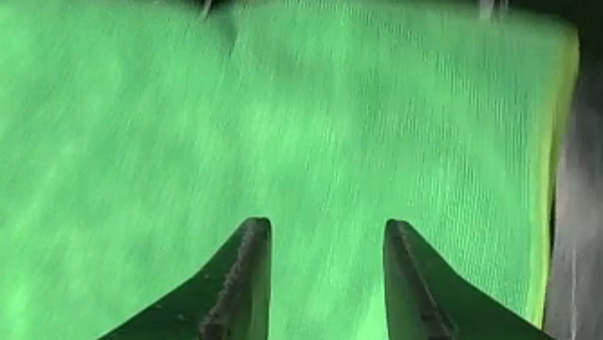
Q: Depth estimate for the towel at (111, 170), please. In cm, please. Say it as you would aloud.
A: twenty-six centimetres
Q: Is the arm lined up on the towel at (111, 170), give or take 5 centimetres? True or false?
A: false
